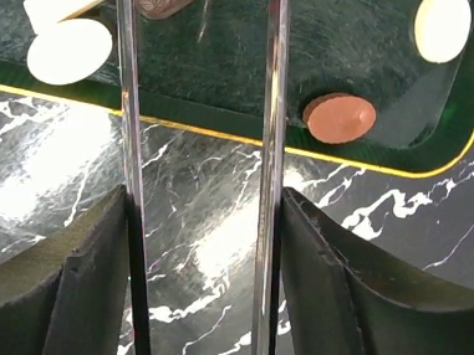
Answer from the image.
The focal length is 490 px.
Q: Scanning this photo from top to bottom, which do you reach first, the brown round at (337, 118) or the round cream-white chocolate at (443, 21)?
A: The round cream-white chocolate
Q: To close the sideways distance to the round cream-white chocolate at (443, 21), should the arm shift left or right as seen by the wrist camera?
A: Right
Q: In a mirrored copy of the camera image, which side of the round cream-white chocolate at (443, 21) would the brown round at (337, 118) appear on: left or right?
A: Right
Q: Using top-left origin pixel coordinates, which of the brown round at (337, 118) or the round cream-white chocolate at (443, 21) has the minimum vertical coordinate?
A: The round cream-white chocolate
